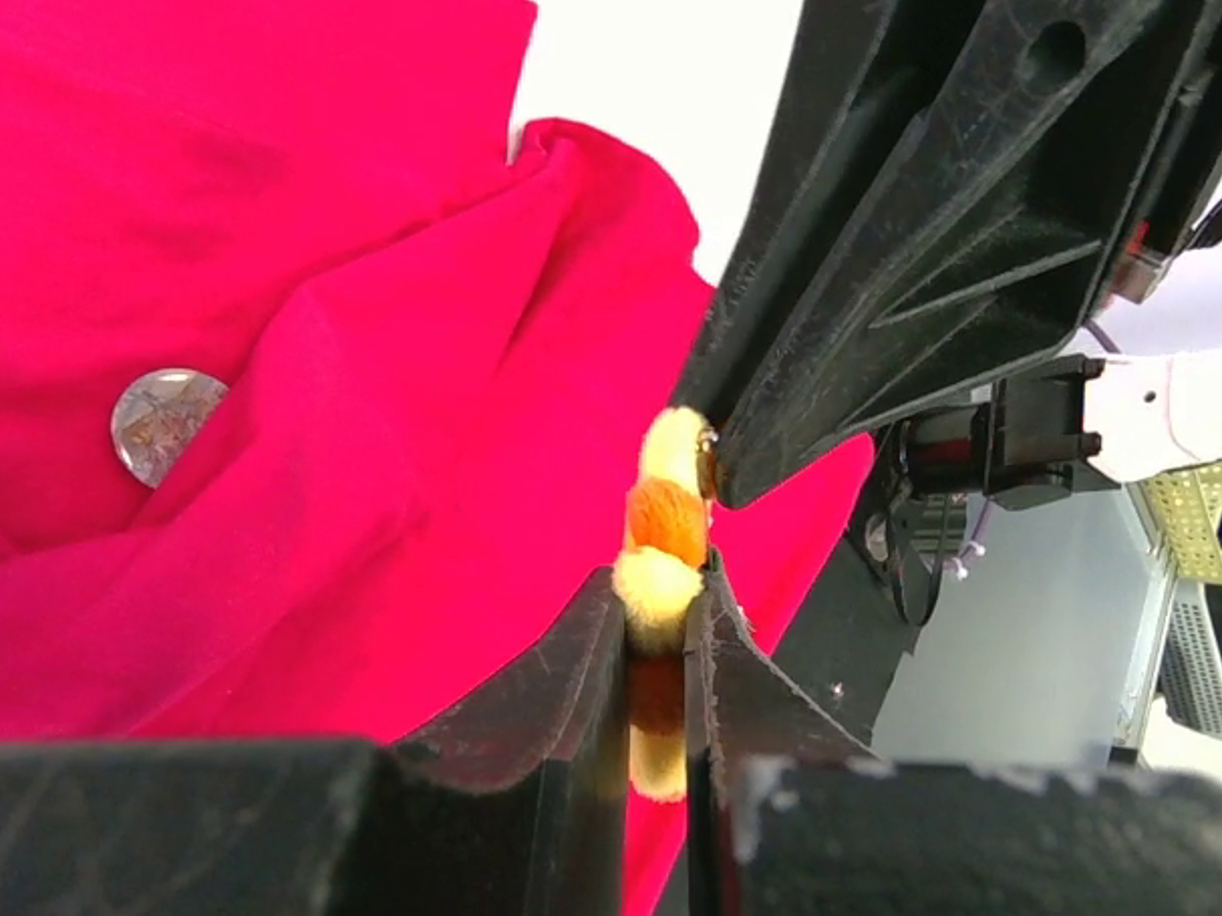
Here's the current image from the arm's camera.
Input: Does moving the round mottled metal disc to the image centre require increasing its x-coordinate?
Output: yes
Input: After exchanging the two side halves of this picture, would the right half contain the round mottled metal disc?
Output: yes
